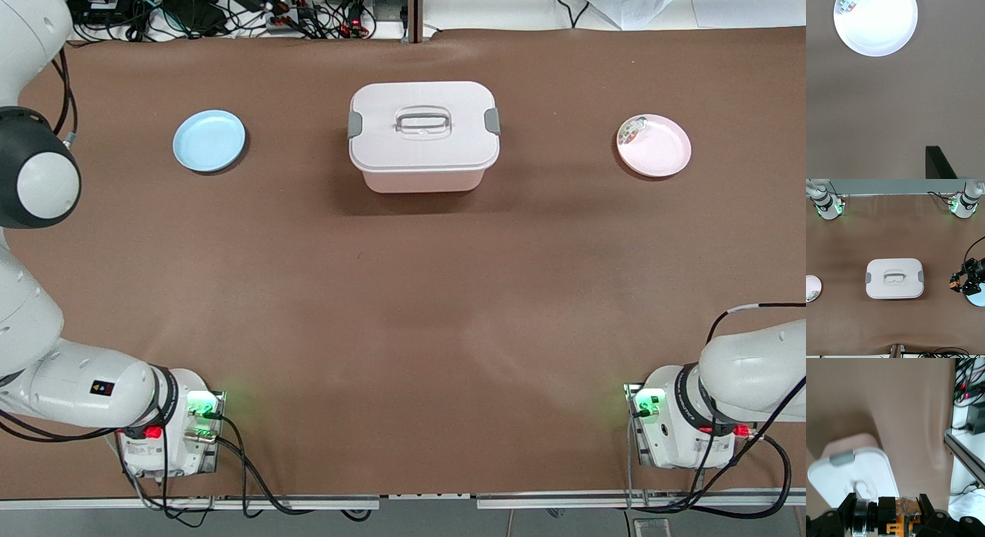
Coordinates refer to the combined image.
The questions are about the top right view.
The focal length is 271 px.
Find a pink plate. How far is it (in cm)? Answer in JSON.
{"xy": [883, 29], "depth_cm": 60.7}
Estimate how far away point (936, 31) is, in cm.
60.9
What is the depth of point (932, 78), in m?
0.628
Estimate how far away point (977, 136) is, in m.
0.650
